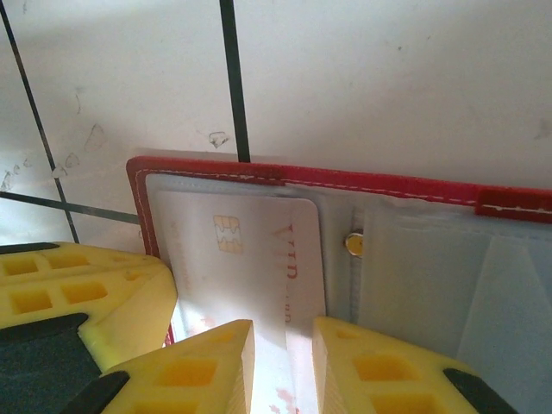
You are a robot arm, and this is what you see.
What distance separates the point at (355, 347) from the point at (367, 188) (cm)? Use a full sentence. Measured in 3D, the distance from the point at (355, 347) to the point at (367, 188) is 3.4cm.
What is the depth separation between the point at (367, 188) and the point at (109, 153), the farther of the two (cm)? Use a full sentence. Subtracting the depth of the point at (367, 188) from that of the point at (109, 153) gives 4.7cm.
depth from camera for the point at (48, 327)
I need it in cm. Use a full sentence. The point at (48, 327) is at a depth of 7.5cm.
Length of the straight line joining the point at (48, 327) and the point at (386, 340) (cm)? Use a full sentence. The direct distance between the point at (48, 327) and the point at (386, 340) works out to 7.5cm.
